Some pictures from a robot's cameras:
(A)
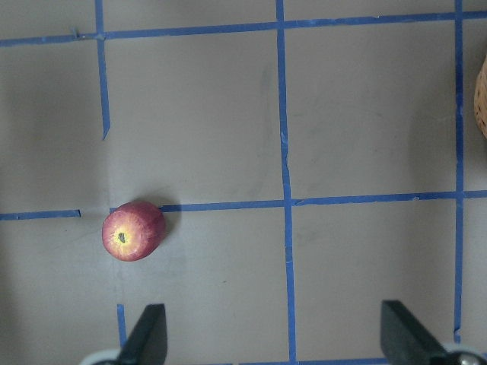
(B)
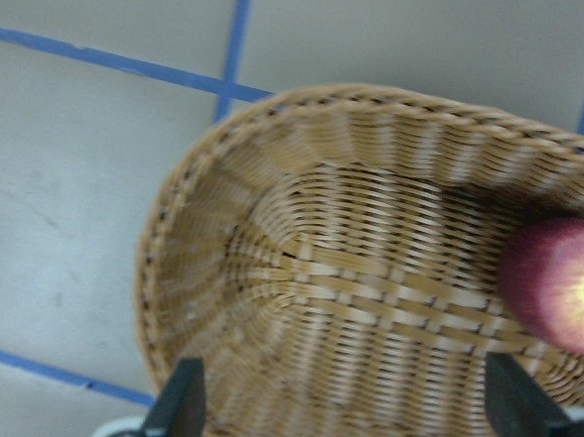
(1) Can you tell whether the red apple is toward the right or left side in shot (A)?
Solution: Left.
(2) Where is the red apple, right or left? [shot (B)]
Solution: Right.
